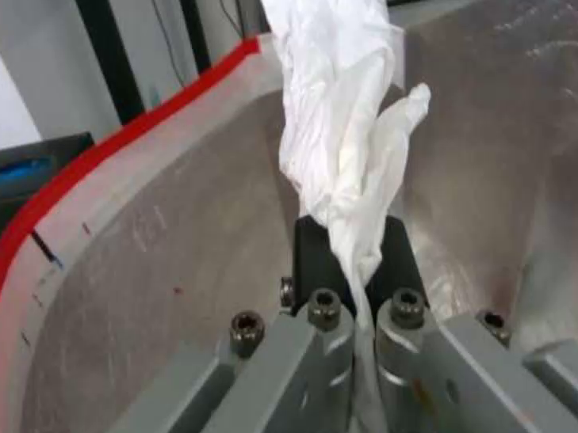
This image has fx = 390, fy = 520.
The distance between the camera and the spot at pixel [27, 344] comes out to 0.17 m.
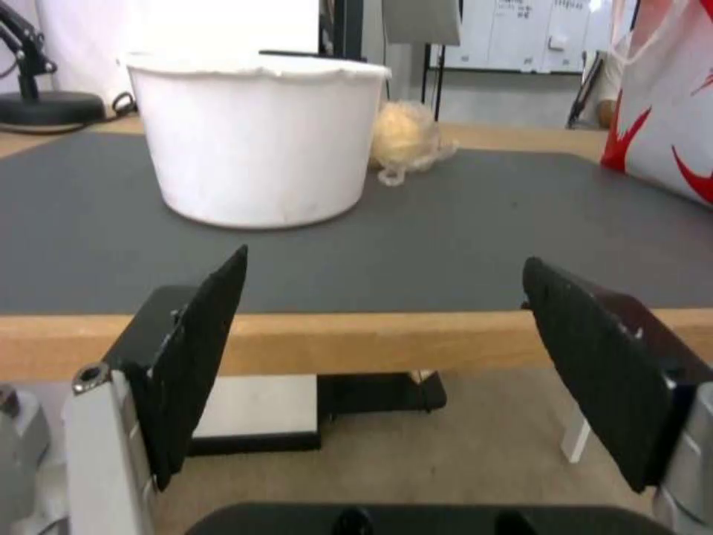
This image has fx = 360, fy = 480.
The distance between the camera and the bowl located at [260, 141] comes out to 0.26 m.
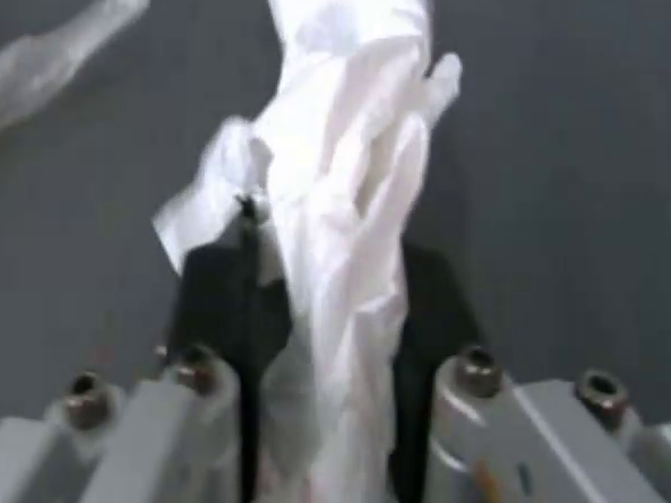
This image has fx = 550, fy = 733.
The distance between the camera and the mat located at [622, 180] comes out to 0.15 m.
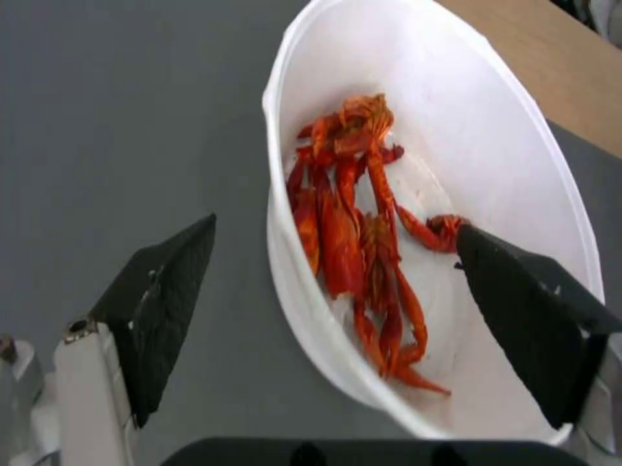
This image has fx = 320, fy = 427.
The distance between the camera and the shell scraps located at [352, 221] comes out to 0.23 m.
